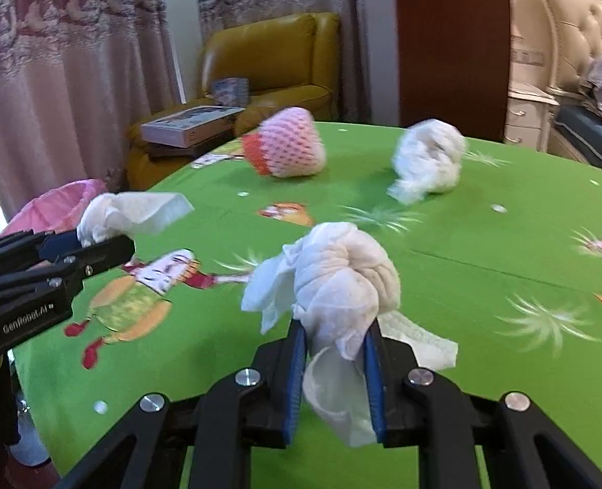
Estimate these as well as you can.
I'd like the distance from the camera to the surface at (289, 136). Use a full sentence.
The depth of the surface at (289, 136) is 33.0 centimetres.
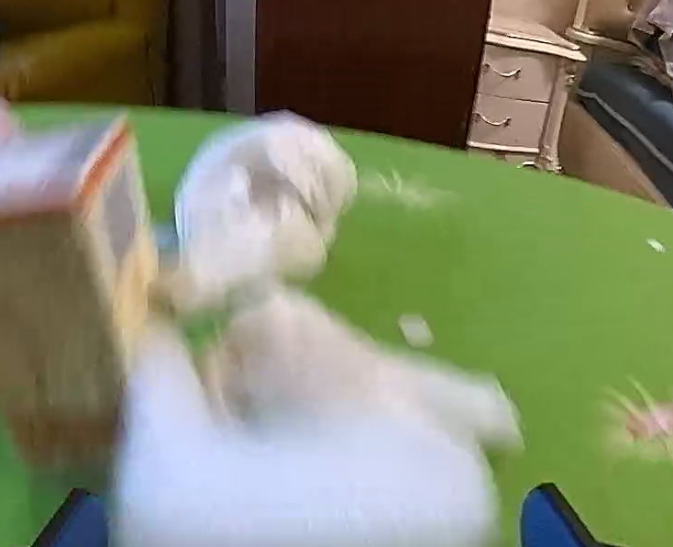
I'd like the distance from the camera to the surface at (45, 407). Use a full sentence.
The depth of the surface at (45, 407) is 13.8 centimetres.
